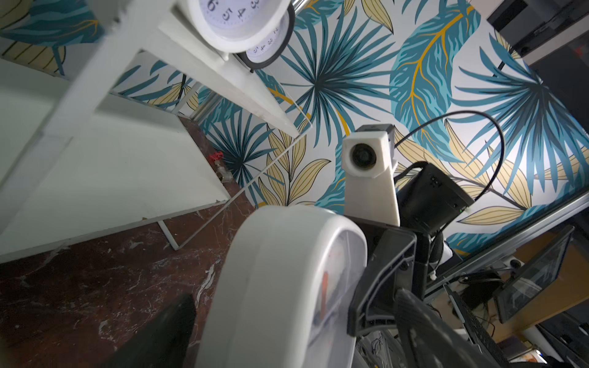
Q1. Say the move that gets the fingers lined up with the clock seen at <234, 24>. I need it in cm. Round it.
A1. 5 cm left / 12 cm up.

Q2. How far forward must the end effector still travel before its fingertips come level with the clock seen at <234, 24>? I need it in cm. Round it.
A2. 13 cm.

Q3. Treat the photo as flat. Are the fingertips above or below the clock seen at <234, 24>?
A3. Below.

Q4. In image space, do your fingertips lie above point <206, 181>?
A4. No.

